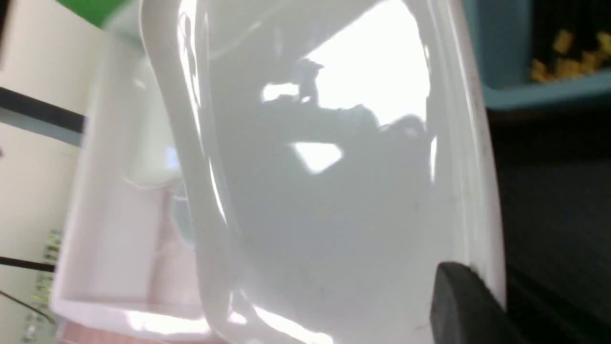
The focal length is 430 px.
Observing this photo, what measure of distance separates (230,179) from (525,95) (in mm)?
242

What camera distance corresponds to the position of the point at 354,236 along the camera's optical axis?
0.23 m

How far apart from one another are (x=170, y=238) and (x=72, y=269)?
0.15 meters

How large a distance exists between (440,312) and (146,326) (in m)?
0.46

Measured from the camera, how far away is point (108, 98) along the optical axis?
76.1 centimetres

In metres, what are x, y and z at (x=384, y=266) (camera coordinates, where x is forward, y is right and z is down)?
(0.207, 0.034, 0.041)

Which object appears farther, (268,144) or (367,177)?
(268,144)

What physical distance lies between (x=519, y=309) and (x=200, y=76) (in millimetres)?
271

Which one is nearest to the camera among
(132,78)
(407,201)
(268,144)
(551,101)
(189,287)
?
(407,201)

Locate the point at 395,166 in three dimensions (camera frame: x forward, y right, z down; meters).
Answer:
(0.201, 0.038, -0.006)

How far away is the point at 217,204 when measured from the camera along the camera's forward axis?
0.32 m

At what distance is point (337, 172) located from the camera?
23.4 centimetres

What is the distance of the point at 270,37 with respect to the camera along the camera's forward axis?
0.26 m

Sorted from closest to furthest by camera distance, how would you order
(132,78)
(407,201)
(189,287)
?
(407,201) < (189,287) < (132,78)

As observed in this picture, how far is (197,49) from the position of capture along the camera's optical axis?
0.998 feet

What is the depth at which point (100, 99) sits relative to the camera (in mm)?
752

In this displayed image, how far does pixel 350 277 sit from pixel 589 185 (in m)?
0.27

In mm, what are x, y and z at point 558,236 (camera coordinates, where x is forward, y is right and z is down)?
(383, 215, 50)

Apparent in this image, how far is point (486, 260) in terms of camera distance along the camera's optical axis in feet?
0.34

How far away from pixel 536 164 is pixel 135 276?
643mm

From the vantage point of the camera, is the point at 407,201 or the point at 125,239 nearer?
the point at 407,201

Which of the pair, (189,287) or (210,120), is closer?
(210,120)

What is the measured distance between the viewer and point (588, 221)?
372 millimetres
